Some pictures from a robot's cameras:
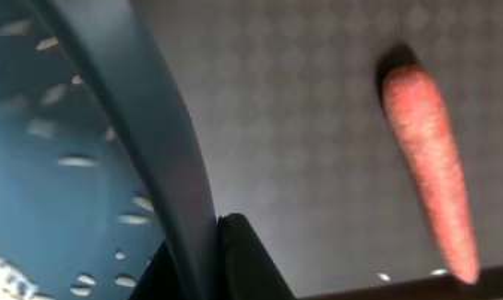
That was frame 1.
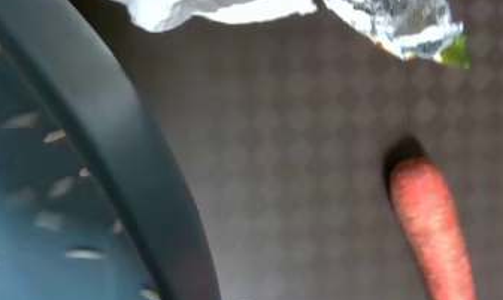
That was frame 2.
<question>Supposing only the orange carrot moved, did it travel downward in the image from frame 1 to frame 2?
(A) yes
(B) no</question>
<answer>(A)</answer>
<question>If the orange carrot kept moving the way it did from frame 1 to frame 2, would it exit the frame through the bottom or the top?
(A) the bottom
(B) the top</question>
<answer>(A)</answer>
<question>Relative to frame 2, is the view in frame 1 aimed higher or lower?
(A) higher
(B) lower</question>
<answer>(B)</answer>
